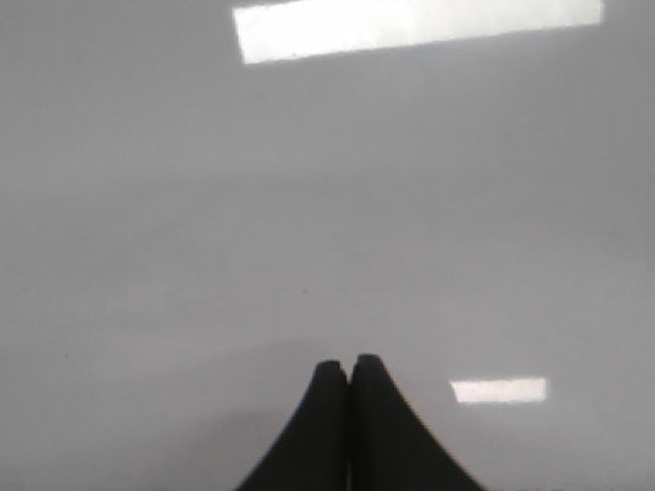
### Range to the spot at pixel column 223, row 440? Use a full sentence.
Looking through the camera, the spot at pixel column 223, row 440 is about 196mm away.

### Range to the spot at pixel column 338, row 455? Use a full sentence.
Looking through the camera, the spot at pixel column 338, row 455 is about 83mm away.

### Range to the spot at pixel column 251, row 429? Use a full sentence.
Looking through the camera, the spot at pixel column 251, row 429 is about 196mm away.

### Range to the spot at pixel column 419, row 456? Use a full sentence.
Looking through the camera, the spot at pixel column 419, row 456 is about 81mm away.

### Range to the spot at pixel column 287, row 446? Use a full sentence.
Looking through the camera, the spot at pixel column 287, row 446 is about 84mm away.

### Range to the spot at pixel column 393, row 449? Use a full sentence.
Looking through the camera, the spot at pixel column 393, row 449 is about 82mm away.

